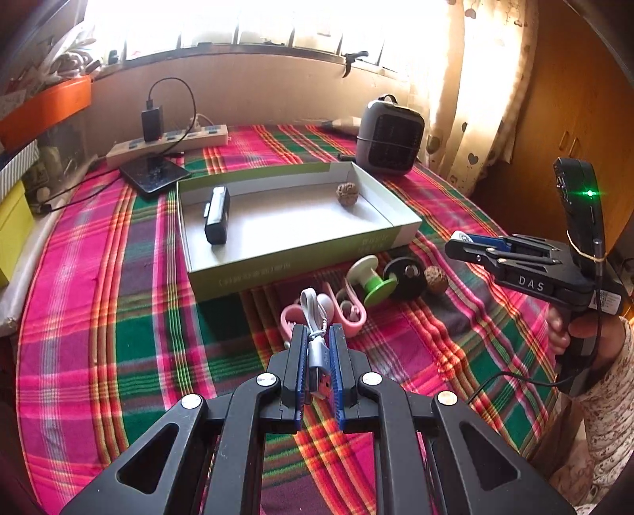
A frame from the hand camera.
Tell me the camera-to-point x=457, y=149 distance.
About 0.781 m

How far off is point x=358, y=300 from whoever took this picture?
About 0.187 m

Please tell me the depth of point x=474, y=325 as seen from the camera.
About 0.209 m

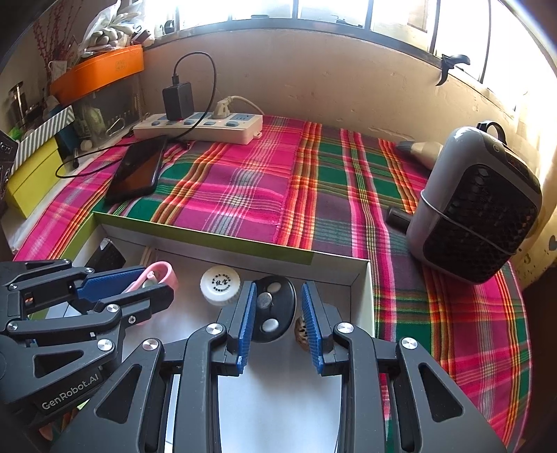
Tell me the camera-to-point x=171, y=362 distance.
About 0.062 m

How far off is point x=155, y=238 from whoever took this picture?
About 0.154 m

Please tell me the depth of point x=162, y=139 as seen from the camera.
About 0.294 m

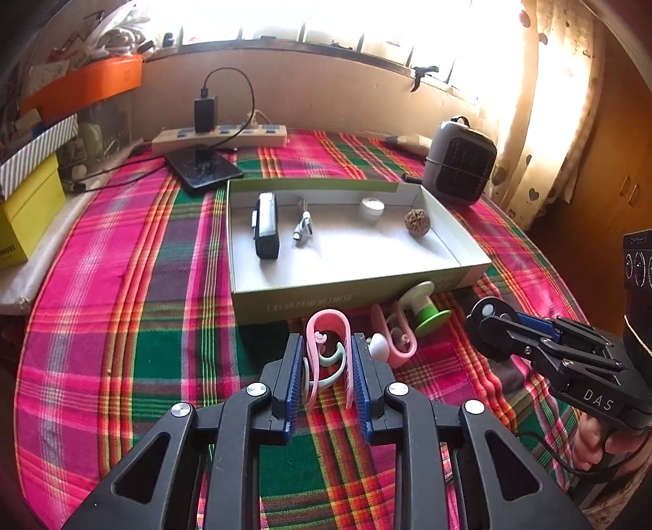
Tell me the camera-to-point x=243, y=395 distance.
About 0.075 m

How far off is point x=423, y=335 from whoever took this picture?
About 0.181 m

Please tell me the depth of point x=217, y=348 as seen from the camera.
About 0.150 m

